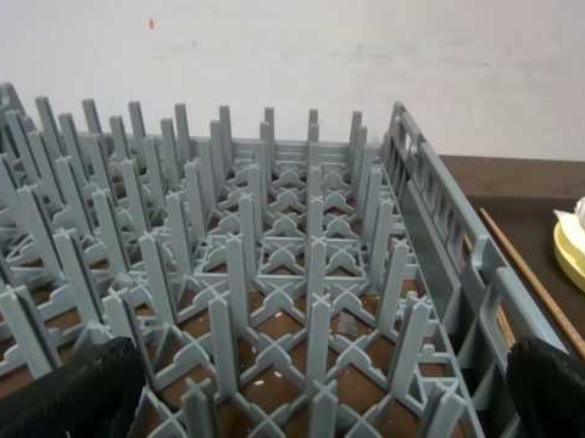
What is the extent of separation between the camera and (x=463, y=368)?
0.855ft

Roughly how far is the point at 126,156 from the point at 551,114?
59.7 centimetres

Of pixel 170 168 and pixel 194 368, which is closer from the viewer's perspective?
pixel 194 368

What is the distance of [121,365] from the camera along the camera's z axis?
0.089 meters

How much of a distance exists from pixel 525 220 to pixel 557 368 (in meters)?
0.426

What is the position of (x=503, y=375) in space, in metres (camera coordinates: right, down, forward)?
(0.115, 0.085, 0.206)

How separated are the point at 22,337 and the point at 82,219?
179mm

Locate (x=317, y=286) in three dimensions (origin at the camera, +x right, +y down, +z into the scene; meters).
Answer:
(0.017, 0.045, 0.267)

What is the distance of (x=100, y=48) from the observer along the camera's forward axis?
1.797 feet

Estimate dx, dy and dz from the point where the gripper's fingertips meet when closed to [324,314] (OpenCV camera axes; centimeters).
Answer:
(1.1, 1.7, 11.3)

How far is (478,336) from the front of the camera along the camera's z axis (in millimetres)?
245

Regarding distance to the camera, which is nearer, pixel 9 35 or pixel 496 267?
pixel 496 267

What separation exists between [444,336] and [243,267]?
0.504 feet

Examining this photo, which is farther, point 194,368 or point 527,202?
point 527,202

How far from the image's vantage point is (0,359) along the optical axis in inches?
10.85

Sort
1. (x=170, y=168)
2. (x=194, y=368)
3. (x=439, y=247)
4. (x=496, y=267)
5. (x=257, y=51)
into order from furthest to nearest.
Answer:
1. (x=257, y=51)
2. (x=170, y=168)
3. (x=439, y=247)
4. (x=194, y=368)
5. (x=496, y=267)

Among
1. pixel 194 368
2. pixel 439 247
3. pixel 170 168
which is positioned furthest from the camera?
pixel 170 168

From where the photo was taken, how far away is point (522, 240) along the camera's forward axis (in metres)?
0.405

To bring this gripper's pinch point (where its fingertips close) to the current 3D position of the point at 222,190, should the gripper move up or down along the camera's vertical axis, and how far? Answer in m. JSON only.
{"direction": "up", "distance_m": 0.067}

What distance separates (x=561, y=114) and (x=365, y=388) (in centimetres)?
54.3

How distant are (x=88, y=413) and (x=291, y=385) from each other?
20.0 cm

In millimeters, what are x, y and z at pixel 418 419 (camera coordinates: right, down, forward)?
(78, 124, 238)

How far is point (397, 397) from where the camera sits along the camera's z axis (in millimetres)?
245

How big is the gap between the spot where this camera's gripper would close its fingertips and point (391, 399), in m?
0.179

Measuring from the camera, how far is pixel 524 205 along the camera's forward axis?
1.533 feet

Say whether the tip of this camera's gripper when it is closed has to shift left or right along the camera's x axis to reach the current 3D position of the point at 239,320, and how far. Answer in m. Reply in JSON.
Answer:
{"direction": "left", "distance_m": 0.043}

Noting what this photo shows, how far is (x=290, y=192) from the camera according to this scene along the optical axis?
0.439 metres
